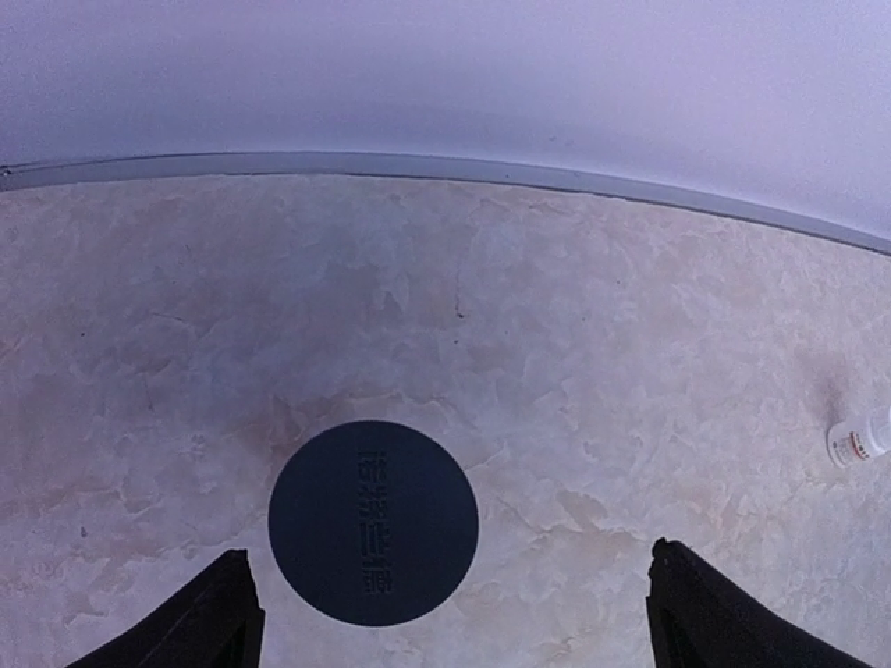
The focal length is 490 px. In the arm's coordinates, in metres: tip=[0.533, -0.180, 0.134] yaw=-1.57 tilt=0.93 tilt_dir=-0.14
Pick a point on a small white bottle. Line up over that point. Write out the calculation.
Small white bottle: at (858, 439)
Going straight down, the gripper lands at: (442, 576)
Error right in the image ≈ 0.292 m
Error up in the image ≈ 0.044 m
Image right, in the arm's axes = (cos(yaw), sin(yaw)) = (cos(-1.57), sin(-1.57)) = (0.001, -1.000)
Image up, in the arm's axes = (-sin(yaw), cos(yaw)) = (1.000, 0.001)
Move = error right · image right + error up · image up = 0.292 · (0.001, -1.000) + 0.044 · (1.000, 0.001) = (0.044, -0.292) m
Goal = tip + move = (0.533, -0.180) + (0.044, -0.292) = (0.577, -0.472) m
Length of the move = √(0.044² + (-0.292)²) = 0.295 m
Lined up already (within 0.02 m)? 0.295 ≥ 0.02, so no
